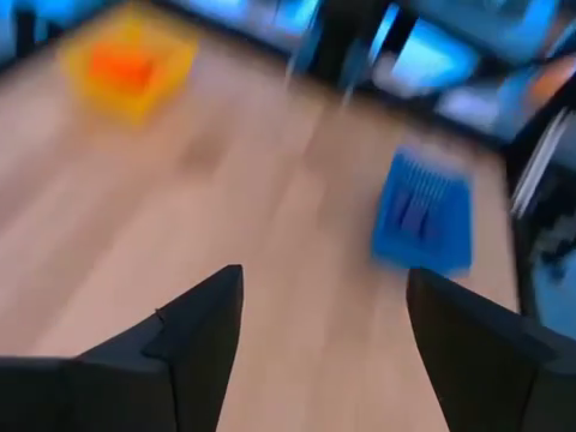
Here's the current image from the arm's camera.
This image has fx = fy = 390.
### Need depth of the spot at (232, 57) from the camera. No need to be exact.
About 65 cm from the camera.

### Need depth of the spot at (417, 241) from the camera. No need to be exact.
About 51 cm from the camera.

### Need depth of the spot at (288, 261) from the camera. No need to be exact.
About 44 cm from the camera.

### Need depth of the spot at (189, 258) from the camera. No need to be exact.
About 41 cm from the camera.

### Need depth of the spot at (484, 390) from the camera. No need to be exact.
About 7 cm from the camera.

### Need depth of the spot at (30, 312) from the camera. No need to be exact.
About 33 cm from the camera.

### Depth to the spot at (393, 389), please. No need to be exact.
It's 39 cm away.

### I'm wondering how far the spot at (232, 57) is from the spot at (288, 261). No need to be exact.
Roughly 39 cm.

